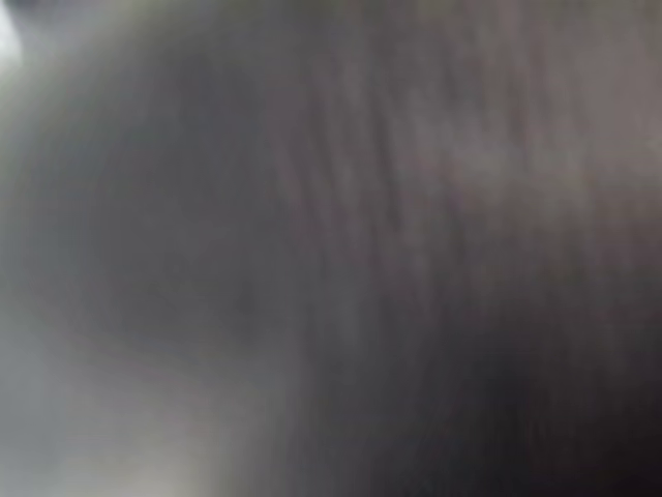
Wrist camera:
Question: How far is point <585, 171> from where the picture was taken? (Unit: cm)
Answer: Around 3.3 centimetres.

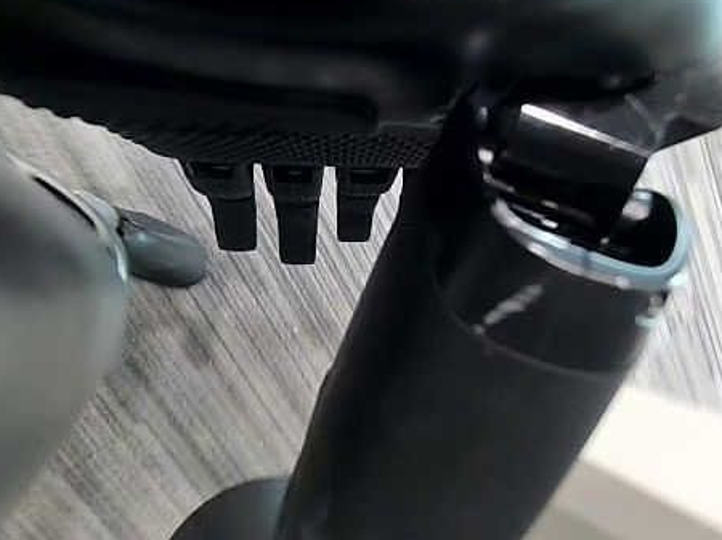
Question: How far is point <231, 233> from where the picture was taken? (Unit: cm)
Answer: Around 15.3 centimetres.

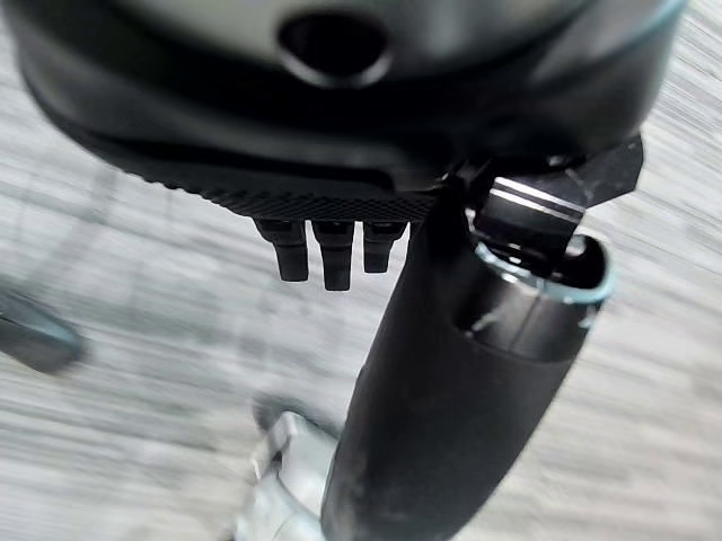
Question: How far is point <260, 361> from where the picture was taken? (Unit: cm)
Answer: Around 59.4 centimetres.

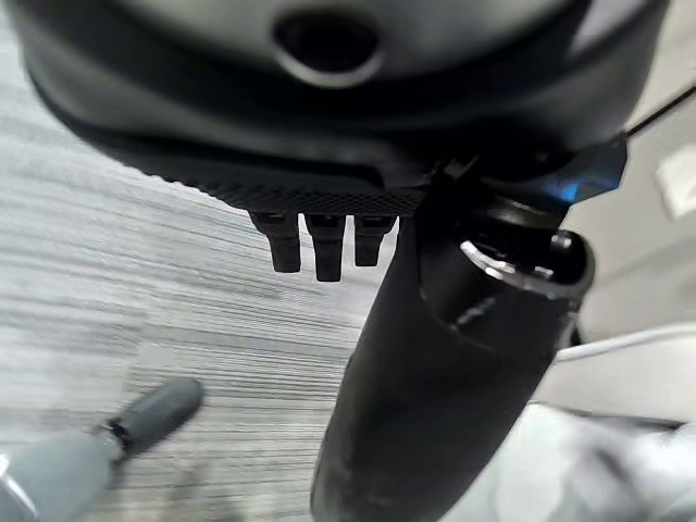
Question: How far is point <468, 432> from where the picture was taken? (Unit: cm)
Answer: Around 7.0 centimetres.

